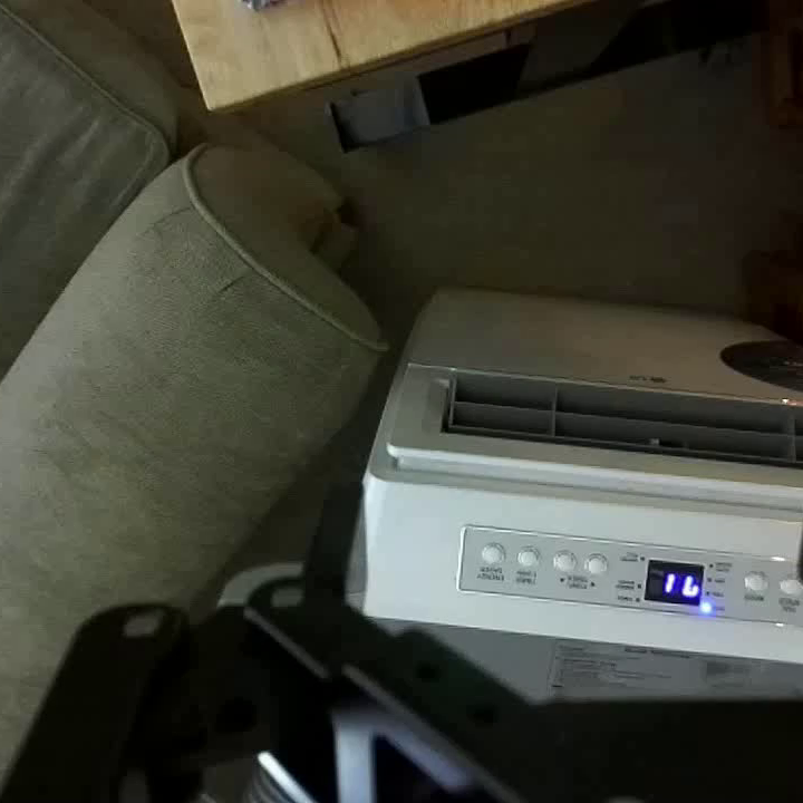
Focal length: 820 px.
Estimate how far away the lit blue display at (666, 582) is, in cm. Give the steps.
Actual size ≈ 4.1 cm
Edges: (645, 581), (702, 586)
Size in pixels = √((702 − 645)² + (586 − 581)²) = 57 px
Depth = focal length × actual size / size in pixels = 820 × 4.1 / 57 = 59.0 cm
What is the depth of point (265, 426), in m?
0.72
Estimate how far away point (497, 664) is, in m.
0.63
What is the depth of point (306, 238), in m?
1.07
